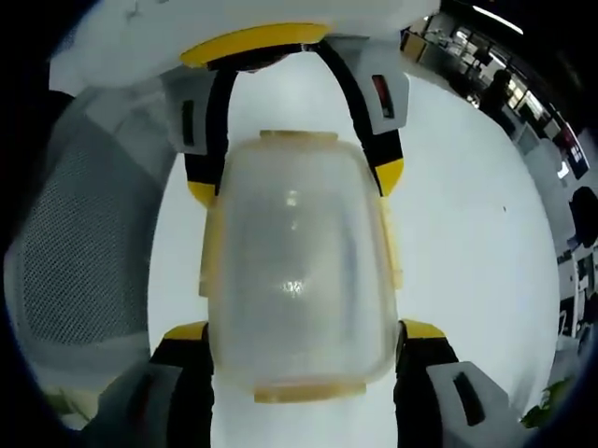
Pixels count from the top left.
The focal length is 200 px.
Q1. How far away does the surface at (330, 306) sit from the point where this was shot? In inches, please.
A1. 5.3 in.

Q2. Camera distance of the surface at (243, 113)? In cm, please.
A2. 24.9 cm.

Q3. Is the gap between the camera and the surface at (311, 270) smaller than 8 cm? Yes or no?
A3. No.

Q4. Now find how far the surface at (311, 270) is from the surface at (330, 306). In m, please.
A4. 0.031 m.

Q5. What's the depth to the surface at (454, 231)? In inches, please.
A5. 8.2 in.

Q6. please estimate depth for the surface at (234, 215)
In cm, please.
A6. 15.0 cm.

